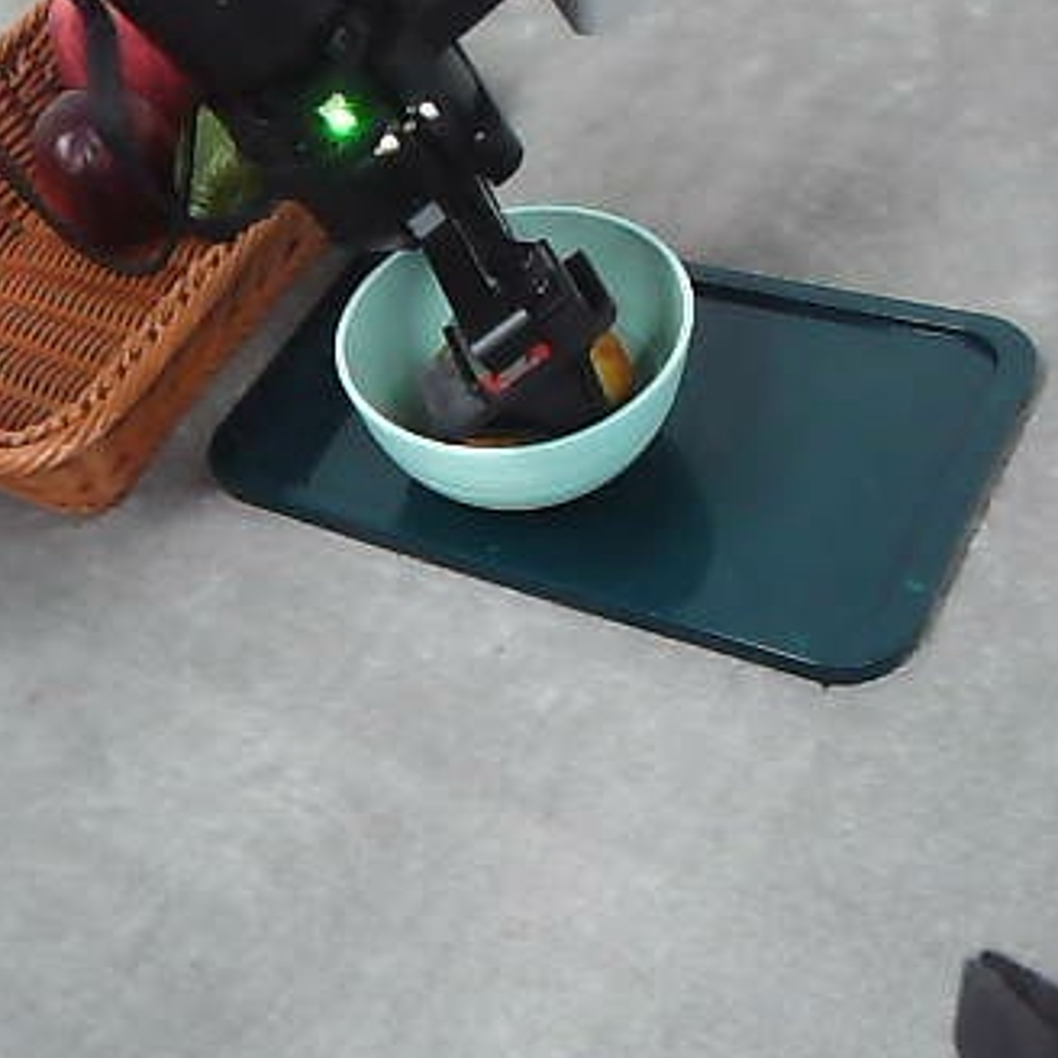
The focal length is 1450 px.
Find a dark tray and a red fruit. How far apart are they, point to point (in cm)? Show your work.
Dark tray: pixel (795, 520), depth ≈ 47.7 cm
Red fruit: pixel (114, 204), depth ≈ 59.2 cm
Gap in the image plane ≈ 28.3 cm
Depth gap = 59.2 − 47.7 = 11.5 cm
Distance = √(gap in the image plane² + depth gap²) = √(28.3² + 11.5²) = 30.5 cm
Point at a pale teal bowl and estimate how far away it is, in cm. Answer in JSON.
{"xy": [391, 320], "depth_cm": 50.6}
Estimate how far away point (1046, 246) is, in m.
0.535
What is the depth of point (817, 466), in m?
0.490
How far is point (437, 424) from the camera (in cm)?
50.2
